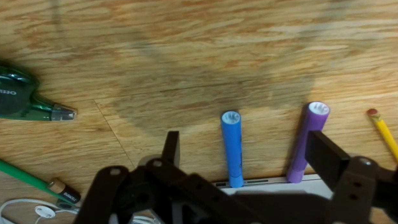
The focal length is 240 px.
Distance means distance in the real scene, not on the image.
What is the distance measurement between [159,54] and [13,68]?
11.4cm

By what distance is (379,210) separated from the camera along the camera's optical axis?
35.8 cm

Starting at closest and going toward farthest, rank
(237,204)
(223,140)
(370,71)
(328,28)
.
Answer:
(237,204) < (328,28) < (370,71) < (223,140)

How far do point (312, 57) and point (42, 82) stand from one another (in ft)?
0.72

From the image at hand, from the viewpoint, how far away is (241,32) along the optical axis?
16.7cm

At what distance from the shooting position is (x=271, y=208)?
0.09 metres

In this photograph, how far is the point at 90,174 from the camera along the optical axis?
0.30m

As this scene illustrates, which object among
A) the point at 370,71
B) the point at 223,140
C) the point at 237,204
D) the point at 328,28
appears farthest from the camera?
the point at 223,140

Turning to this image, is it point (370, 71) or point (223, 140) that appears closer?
point (370, 71)

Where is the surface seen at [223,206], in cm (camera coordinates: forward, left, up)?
(7.9, -0.8, -3.2)

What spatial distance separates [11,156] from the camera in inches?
10.69

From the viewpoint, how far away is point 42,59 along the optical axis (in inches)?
7.22

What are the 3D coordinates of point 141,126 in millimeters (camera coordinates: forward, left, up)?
(236, 58, -15)

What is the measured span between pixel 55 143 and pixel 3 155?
7.4 centimetres

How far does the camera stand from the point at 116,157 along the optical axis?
0.894 ft

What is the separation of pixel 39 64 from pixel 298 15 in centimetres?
19.8

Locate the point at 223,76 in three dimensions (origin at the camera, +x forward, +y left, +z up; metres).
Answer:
(0.193, -0.020, 0.029)

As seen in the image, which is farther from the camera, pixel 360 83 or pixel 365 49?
pixel 360 83

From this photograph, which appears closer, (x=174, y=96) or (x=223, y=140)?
(x=174, y=96)

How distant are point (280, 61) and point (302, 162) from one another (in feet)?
0.41

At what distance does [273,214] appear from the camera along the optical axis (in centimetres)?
8.5

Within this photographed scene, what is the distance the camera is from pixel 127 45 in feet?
0.57

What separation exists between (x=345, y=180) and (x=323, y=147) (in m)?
0.05
